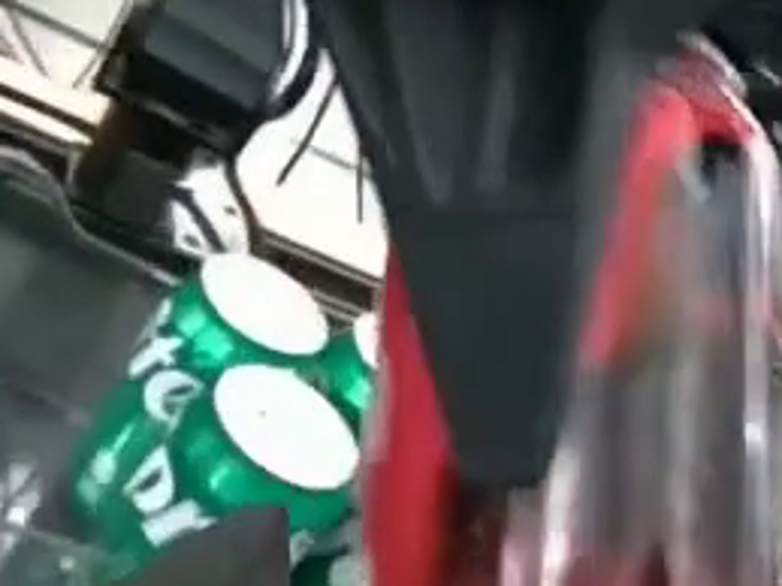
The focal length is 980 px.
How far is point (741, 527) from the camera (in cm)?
13.5
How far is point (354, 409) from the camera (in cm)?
39.2
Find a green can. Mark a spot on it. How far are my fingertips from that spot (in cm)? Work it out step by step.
Where the fingertips would meet: pixel (546, 542), depth ≈ 10.9 cm
Green can: pixel (237, 315), depth ≈ 36.3 cm
Forward = object depth − fingertip depth = 36.3 − 10.9 = 25.4 cm
Right of the fingertips ≈ -9.0 cm
Down from the fingertips ≈ -4.1 cm
Straight-line distance = √(forward² + right² + down²) = √(25.4² + (-9.0)² + (-4.1)²) = 27.3 cm
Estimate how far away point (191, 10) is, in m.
0.494
